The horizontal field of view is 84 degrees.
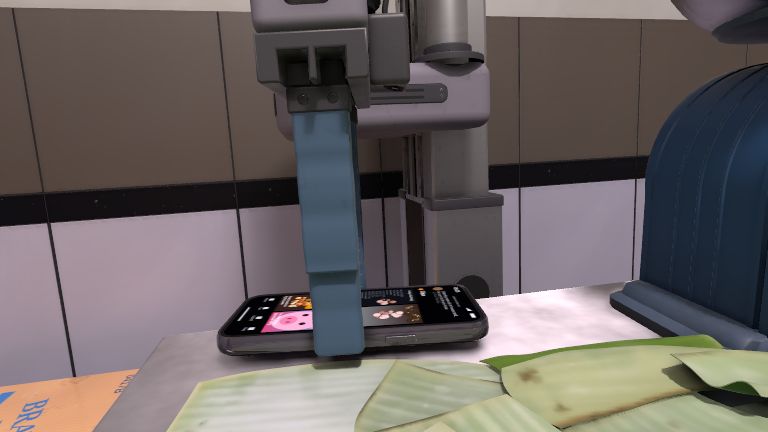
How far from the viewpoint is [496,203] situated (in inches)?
24.43

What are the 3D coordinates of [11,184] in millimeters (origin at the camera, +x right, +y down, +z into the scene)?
(-721, -61, 832)

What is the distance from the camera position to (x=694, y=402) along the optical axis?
17.6 cm

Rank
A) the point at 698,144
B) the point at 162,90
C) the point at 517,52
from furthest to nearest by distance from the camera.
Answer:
the point at 517,52
the point at 162,90
the point at 698,144

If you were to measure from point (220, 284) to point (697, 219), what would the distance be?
897 millimetres

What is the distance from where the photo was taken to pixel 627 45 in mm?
1089

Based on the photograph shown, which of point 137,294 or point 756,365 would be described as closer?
point 756,365

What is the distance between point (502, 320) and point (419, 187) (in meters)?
0.41

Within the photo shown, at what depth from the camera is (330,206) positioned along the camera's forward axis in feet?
0.65

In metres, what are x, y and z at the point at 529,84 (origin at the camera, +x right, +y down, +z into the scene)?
(0.353, -0.319, 1.044)

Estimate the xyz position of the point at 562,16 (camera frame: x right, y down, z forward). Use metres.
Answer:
(0.433, -0.484, 1.043)

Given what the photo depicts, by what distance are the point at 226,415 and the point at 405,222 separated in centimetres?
60.7

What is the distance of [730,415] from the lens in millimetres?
166

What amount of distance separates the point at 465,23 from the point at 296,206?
1.869ft

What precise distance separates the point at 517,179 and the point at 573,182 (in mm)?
160

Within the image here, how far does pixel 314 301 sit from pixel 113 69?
0.87 meters

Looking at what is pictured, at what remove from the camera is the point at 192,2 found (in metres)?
0.86

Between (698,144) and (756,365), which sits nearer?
(756,365)

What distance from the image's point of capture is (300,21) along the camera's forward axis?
173 millimetres

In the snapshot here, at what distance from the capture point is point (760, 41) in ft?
0.87

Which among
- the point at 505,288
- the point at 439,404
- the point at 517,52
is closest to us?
the point at 439,404

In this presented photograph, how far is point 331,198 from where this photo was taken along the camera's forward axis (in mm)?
196

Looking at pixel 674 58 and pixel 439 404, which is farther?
pixel 674 58
